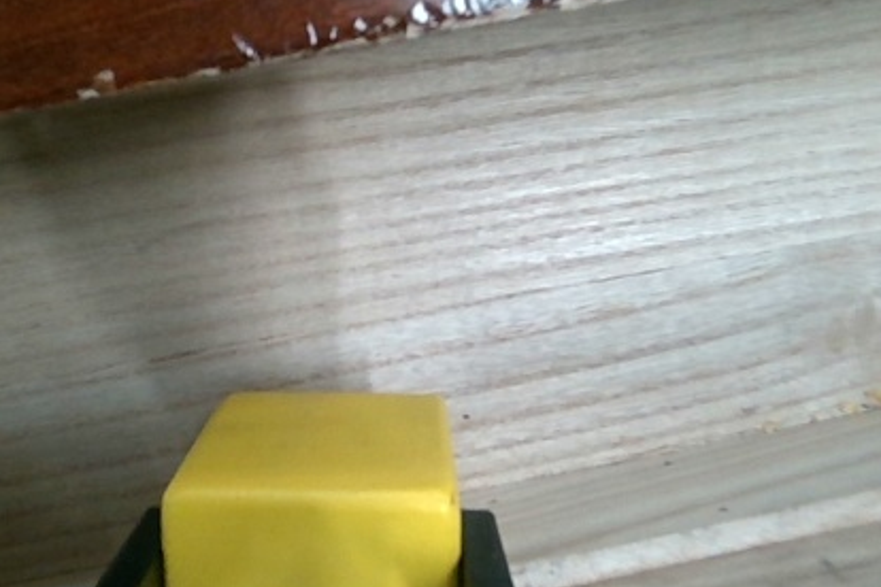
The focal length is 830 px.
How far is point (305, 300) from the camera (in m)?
0.219
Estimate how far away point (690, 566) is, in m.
0.196
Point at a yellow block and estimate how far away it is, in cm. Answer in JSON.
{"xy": [313, 513], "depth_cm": 13.2}
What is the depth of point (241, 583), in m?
0.134
